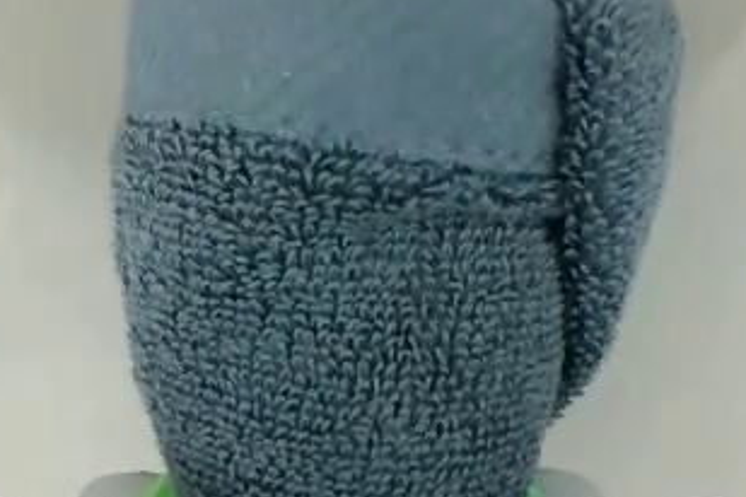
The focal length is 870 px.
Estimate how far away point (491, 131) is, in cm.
9.2
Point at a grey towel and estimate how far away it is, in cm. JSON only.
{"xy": [387, 167], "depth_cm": 8.9}
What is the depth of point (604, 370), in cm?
22.1
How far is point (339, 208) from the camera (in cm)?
8.9
